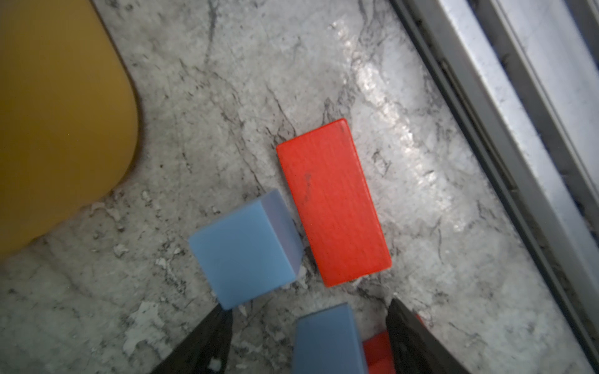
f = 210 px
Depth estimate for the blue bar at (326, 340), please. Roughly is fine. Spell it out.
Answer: eighty-seven millimetres
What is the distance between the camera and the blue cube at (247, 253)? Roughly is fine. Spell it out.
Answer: seventy-one millimetres
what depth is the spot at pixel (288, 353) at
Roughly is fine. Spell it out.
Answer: one hundred five millimetres
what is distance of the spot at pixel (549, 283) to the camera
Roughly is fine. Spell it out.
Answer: ninety-eight millimetres
